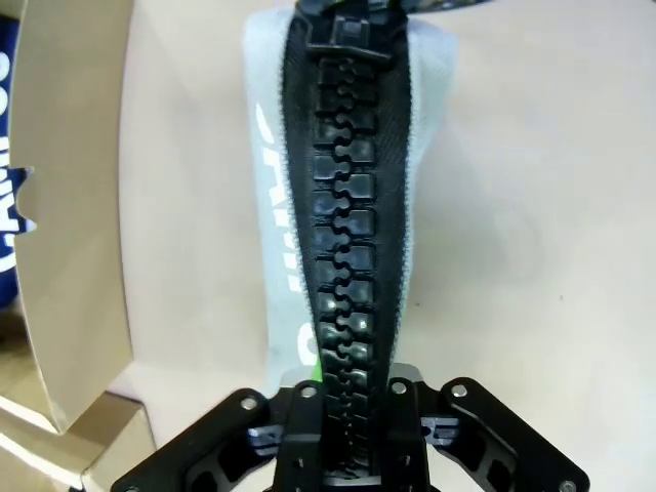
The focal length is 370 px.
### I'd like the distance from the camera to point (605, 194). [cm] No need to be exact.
approx. 17 cm

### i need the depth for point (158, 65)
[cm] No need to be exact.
approx. 18 cm

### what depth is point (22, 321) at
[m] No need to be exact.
approx. 0.23 m

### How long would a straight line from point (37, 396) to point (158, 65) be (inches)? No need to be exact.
approx. 8 in

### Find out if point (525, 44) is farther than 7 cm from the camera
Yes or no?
yes

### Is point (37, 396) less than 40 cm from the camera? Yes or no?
yes

